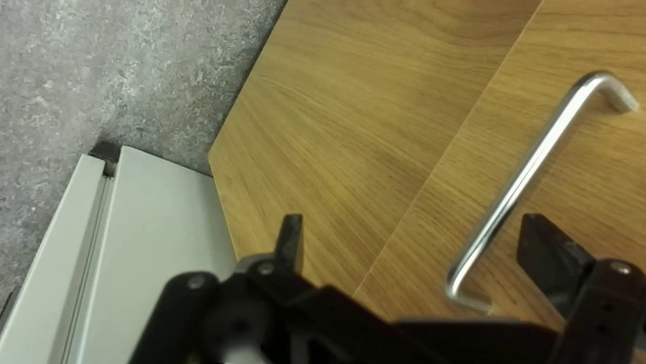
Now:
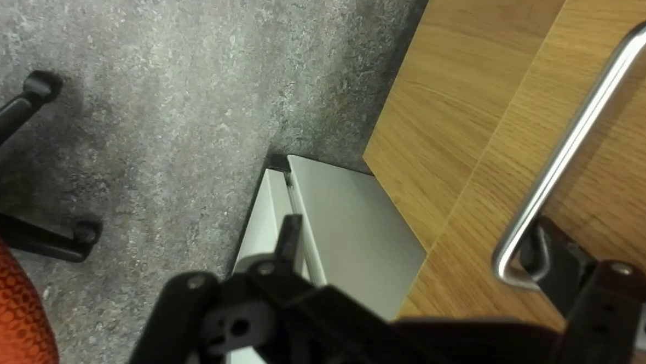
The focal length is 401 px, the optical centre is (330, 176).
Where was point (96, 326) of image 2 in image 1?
out of view
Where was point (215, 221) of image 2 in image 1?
[18, 218]
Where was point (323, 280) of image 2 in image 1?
[95, 280]
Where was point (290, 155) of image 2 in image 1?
[125, 147]
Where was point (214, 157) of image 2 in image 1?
[23, 136]
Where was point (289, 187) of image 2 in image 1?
[108, 179]
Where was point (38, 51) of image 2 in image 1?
out of view
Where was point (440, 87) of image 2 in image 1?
[281, 78]
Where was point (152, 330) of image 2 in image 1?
on the gripper
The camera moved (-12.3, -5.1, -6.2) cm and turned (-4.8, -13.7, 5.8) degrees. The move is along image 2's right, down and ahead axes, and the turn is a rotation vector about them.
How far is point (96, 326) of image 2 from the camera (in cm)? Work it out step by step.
Match in image 1: out of view, so can't triangulate
Estimated depth ≈ 106.4 cm
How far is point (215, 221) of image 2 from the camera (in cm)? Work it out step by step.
Match in image 1: (18, 218)
Lens distortion: small
Corrected for the turn = (18, 218) rotated by (4.8, 13.7, -5.8) degrees = (155, 203)
Shift in x = 155 - 215 = -60 px
Pixels from centre = 155 - 330 = -175 px
Depth = (focal length · move right - pixels from centre · move ahead) / shift = (401 · (-12.3) - (-175) · (-6.2)) / (-60) = (-4932.3 - 1085) / (-60) = -6017.3 / (-60) = 100.3 cm
